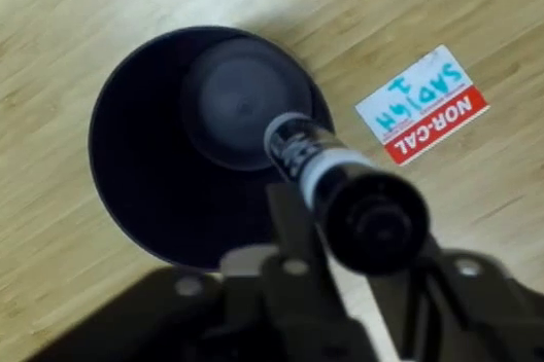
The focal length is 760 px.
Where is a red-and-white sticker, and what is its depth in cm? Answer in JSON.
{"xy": [425, 106], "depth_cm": 36.5}
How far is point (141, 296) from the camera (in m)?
0.118
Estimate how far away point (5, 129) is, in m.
0.401
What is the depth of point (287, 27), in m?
0.366
